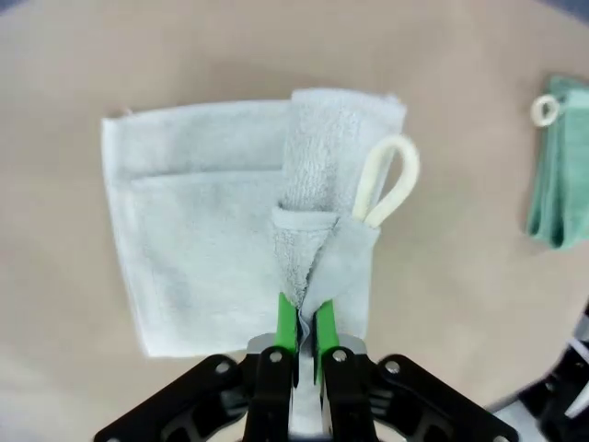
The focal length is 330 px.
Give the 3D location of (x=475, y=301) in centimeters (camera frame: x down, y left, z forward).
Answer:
(8.1, -19.8, 32.7)

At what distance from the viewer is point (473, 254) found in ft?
0.973

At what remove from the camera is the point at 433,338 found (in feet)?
1.107

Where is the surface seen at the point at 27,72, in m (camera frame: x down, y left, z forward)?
(-0.111, 0.192, 0.162)

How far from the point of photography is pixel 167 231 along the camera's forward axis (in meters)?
0.232

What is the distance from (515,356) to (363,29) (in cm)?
49.1

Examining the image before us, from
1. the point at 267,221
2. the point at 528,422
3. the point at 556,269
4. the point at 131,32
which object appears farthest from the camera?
the point at 528,422

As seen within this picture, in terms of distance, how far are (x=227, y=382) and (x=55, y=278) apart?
230mm

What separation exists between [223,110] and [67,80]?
11.5cm

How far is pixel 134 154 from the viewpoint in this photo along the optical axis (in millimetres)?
205

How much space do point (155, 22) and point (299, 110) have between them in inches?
5.33

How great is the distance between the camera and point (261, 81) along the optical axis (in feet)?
0.666

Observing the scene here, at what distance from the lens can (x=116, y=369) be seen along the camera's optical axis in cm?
27.9

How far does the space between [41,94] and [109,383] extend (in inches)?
11.16

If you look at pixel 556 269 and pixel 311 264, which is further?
pixel 556 269

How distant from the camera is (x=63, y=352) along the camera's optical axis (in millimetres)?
262

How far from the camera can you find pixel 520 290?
1.114ft

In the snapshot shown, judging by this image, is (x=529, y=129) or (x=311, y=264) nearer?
(x=311, y=264)

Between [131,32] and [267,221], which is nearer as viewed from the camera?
[131,32]

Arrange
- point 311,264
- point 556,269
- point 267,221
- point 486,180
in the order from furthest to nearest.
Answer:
point 556,269, point 486,180, point 267,221, point 311,264

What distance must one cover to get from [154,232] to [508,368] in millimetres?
527

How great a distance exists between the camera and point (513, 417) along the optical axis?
2.112 m

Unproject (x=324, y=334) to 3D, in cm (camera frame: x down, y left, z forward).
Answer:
(3.8, -1.0, 11.4)
